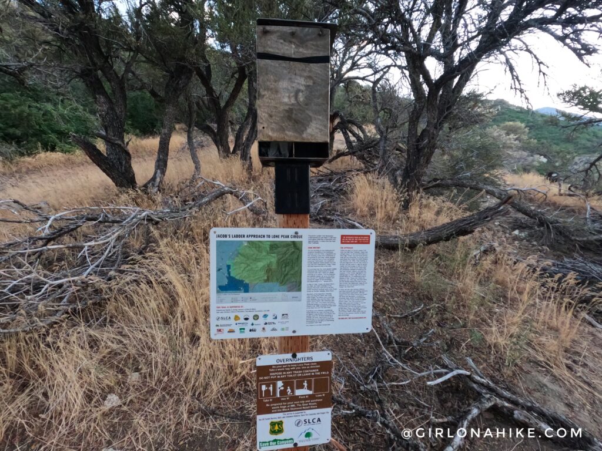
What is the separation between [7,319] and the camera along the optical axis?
6.73ft

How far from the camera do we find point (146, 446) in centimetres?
171

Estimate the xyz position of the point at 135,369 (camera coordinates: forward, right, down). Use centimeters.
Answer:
(212, -120, 104)

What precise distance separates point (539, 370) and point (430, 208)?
109 inches

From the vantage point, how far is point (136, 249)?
119 inches

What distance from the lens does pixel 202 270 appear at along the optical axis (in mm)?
2785

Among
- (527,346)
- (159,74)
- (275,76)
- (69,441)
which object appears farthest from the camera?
(159,74)

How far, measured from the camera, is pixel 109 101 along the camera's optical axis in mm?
5523

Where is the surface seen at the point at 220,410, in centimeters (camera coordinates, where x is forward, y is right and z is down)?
(192, -53, 121)

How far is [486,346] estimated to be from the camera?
252 centimetres

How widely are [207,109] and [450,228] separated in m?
9.45

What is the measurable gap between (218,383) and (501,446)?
6.05 ft

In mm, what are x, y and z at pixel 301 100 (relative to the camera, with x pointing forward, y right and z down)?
(1254, 4, -537)

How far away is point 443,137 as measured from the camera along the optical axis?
634cm

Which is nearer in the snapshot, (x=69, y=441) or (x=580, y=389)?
(x=69, y=441)

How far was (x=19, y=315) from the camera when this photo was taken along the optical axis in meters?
2.17

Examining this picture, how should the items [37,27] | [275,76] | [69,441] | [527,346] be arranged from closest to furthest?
[275,76]
[69,441]
[527,346]
[37,27]

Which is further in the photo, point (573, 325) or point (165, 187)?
point (165, 187)

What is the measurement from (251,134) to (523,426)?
25.3 ft

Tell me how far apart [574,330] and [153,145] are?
16.2m

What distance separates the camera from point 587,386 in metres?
2.30

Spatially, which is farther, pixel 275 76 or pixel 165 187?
pixel 165 187

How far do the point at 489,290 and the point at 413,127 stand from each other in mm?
3121
